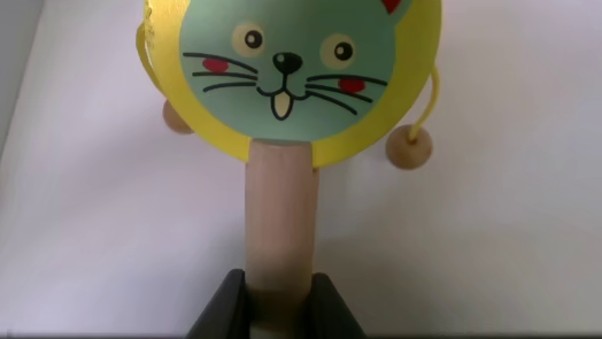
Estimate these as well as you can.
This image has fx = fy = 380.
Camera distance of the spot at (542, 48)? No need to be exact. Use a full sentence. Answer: Measured from the camera, the spot at (542, 48) is 13 centimeters away.
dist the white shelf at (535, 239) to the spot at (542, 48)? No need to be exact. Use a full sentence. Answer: As the crow flies, the white shelf at (535, 239) to the spot at (542, 48) is 7 centimeters.
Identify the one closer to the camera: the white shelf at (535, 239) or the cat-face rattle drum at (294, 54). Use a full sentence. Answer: Between the cat-face rattle drum at (294, 54) and the white shelf at (535, 239), the nearer to the camera turns out to be the cat-face rattle drum.
